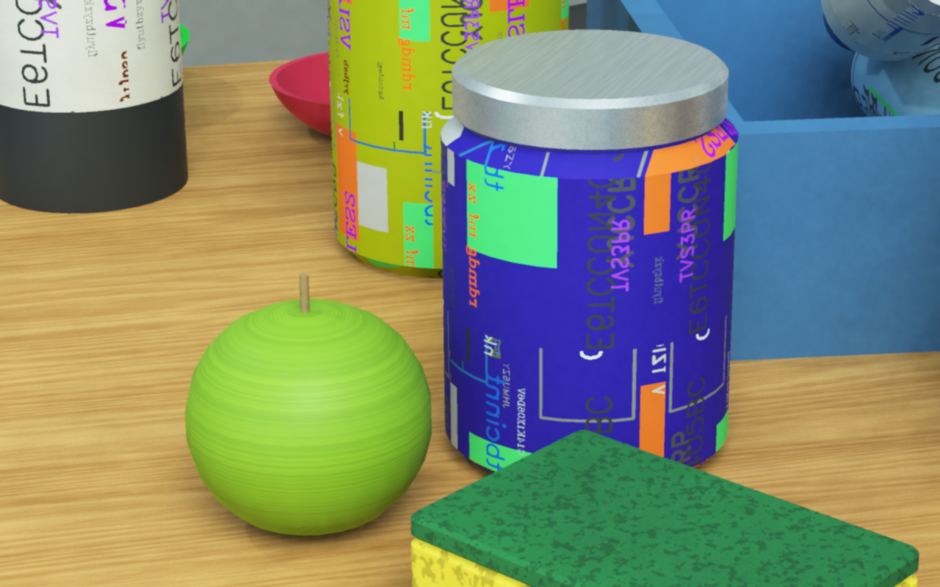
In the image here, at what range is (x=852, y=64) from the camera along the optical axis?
909 mm

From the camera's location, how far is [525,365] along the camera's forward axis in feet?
1.973

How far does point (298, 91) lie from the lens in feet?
3.115

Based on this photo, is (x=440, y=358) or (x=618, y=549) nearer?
(x=618, y=549)

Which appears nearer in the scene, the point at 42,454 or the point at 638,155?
the point at 638,155

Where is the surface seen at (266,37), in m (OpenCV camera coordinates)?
(-0.399, -0.501, 4.359)

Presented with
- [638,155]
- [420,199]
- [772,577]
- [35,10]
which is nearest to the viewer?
[772,577]

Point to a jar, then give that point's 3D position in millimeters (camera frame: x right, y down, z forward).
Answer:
(587, 245), at (31, -13, 584)

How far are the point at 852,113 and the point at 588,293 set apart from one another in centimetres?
38.4

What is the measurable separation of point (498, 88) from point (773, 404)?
5.92 inches

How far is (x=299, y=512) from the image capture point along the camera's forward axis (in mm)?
572

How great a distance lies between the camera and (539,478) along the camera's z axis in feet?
1.822

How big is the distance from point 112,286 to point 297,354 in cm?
21.9

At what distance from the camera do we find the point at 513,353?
602mm

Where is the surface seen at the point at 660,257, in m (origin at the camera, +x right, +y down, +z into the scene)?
(0.050, -0.009, 0.590)

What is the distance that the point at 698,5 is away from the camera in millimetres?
919

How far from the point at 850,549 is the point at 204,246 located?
1.155ft

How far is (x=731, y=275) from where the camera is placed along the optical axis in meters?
0.619
